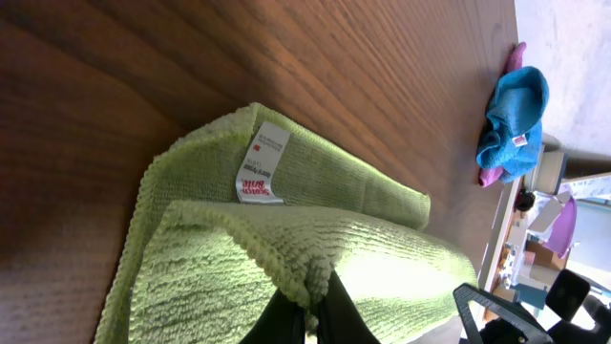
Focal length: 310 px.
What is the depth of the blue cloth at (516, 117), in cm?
53.1
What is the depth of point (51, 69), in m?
0.08
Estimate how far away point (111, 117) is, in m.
0.10
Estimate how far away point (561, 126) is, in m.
0.94
